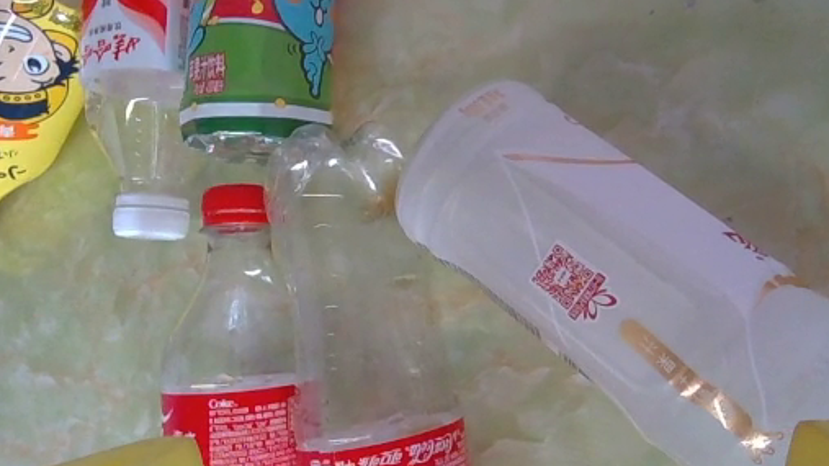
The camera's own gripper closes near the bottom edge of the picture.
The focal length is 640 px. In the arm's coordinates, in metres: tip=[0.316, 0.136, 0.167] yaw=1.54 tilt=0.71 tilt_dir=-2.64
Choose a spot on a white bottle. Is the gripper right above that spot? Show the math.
White bottle: pixel (641, 308)
Where the gripper would land: (630, 388)
Offset right in the picture ≈ 0.005 m
Offset up in the picture ≈ 0.022 m
Picture right, in the arm's axes = (cos(yaw), sin(yaw)) = (cos(1.54), sin(1.54)) = (0.031, 1.000)
Picture up, in the arm's axes = (-sin(yaw), cos(yaw)) = (-1.000, 0.031)
Move = offset right × picture right + offset up × picture up = 0.005 × (0.031, 1.000) + 0.022 × (-1.000, 0.031) = (-0.022, 0.006) m
Goal = tip + move = (0.316, 0.136) + (-0.022, 0.006) = (0.294, 0.142) m
Distance to move = √((-0.022)² + 0.006²) = 0.023 m
Lined up (within 0.02 m)? 0.023 ≥ 0.02, so no
